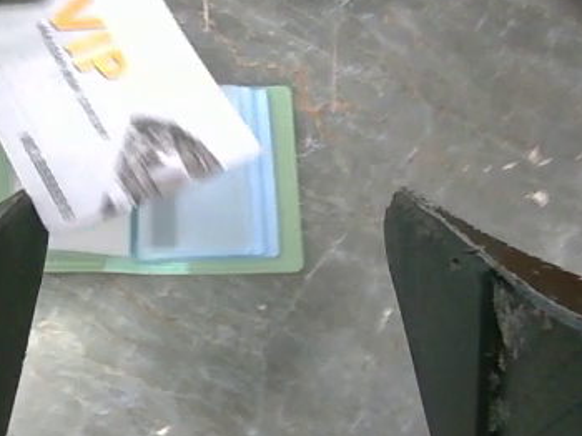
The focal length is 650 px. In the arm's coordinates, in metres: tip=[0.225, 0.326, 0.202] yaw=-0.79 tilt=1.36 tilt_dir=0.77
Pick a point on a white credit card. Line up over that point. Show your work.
White credit card: pixel (103, 82)
Going straight down, the gripper lands at: (202, 339)
Error right in the image ~ -0.028 m
Error up in the image ~ 0.032 m
Image right, in the arm's axes = (cos(yaw), sin(yaw)) = (cos(-0.79), sin(-0.79)) = (0.704, -0.710)
Image up, in the arm's axes = (-sin(yaw), cos(yaw)) = (0.710, 0.704)
Move = error right * image right + error up * image up = -0.028 * (0.704, -0.710) + 0.032 * (0.710, 0.704) = (0.003, 0.042) m
Target = tip + move = (0.225, 0.326) + (0.003, 0.042) = (0.228, 0.368) m
Distance to move = sqrt(0.003**2 + 0.042**2) = 0.042 m
Lined up already (within 0.02 m)? 0.042 >= 0.02, so no
